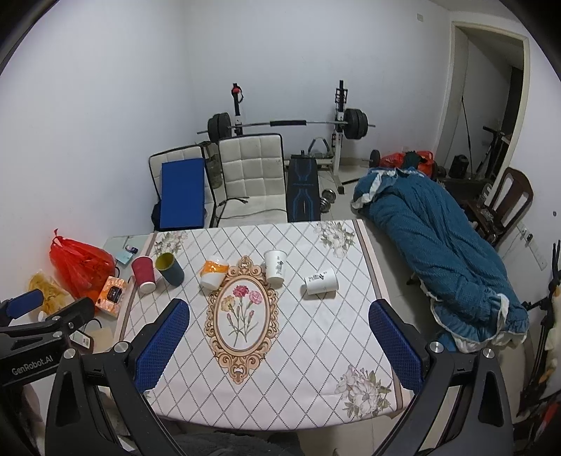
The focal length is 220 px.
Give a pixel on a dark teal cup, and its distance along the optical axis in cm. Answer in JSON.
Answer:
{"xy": [170, 268], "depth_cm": 60.3}

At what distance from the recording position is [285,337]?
1.803 ft

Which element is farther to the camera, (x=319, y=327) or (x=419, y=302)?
(x=419, y=302)

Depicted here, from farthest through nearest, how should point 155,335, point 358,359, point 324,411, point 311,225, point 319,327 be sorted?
point 311,225 → point 319,327 → point 358,359 → point 324,411 → point 155,335

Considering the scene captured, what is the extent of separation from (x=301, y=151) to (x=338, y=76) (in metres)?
1.02

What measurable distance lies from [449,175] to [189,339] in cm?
367.5

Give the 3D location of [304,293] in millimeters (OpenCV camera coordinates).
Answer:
(77, 173, 641)

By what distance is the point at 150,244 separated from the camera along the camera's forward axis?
31.56 inches

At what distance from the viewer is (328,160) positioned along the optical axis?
94.28 inches

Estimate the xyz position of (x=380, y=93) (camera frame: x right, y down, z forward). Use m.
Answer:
(1.145, -1.611, 1.814)

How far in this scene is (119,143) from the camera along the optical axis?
88.3 centimetres

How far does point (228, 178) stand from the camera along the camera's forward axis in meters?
1.39

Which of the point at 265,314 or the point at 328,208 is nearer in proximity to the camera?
the point at 265,314

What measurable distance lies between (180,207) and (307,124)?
171.0 centimetres

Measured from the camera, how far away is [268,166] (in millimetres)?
1347

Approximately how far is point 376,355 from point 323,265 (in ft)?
1.13

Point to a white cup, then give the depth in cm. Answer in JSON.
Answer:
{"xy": [320, 280], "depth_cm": 60.1}

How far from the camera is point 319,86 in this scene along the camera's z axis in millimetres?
1820

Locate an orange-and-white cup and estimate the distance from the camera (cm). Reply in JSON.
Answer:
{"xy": [214, 274], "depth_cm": 62.8}

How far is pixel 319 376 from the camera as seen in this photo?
467mm

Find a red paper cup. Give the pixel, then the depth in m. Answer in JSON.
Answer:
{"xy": [143, 273], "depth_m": 0.629}
